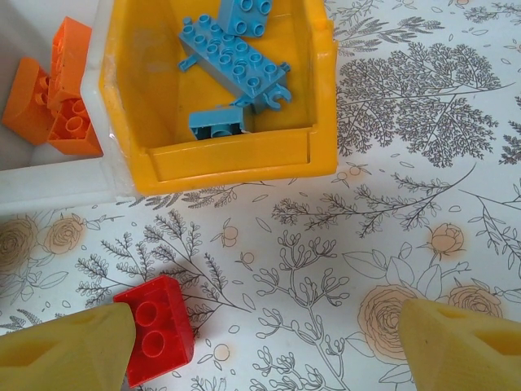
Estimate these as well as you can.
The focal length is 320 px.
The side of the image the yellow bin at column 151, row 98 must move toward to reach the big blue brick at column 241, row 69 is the right.
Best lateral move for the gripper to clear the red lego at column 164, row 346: right.
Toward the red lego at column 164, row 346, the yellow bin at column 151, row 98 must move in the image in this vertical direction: down.
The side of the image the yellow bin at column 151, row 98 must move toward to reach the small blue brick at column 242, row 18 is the right.
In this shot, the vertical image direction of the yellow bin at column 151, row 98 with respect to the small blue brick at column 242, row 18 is down.
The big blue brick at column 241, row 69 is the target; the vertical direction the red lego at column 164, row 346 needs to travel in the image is up.
